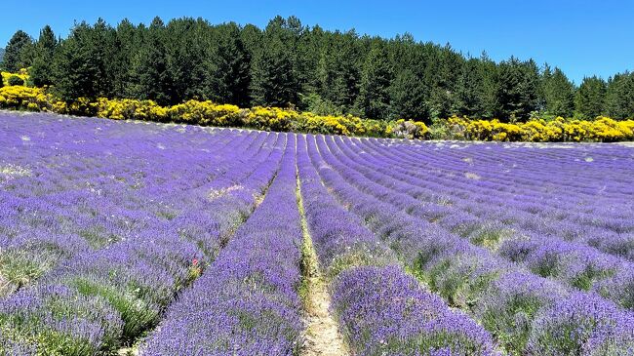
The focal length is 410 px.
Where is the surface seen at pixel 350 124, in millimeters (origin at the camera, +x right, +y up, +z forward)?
(4419, 7046, 53656)

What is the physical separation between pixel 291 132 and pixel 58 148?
3474 centimetres

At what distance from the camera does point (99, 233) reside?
19.8ft

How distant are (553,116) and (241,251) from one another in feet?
261

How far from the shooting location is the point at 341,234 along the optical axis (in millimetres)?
7277

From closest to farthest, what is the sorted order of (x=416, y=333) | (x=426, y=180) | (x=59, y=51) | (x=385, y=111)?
(x=416, y=333) → (x=426, y=180) → (x=59, y=51) → (x=385, y=111)

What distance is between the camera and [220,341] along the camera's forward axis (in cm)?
290

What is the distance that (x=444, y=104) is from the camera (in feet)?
224

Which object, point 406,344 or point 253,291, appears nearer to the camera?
point 406,344

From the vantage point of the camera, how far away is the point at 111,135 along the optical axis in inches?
1303

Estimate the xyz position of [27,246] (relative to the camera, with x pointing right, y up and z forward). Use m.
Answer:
(-3.35, -0.79, 4.74)

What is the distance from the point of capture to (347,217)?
30.0ft

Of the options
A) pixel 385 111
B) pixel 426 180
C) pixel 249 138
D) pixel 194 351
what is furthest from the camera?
pixel 385 111

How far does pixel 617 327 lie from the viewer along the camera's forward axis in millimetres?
3100

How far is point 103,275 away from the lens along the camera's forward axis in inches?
161

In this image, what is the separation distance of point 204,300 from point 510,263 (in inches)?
165

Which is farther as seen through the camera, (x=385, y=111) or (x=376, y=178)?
(x=385, y=111)

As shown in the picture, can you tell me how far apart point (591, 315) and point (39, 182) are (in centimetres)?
1163

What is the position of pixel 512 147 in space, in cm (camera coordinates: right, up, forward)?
(1843, 285, 3850)

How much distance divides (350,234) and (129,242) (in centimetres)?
361

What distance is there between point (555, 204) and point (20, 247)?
11.9 m

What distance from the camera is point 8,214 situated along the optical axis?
6.04 m

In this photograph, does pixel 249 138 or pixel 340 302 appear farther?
pixel 249 138
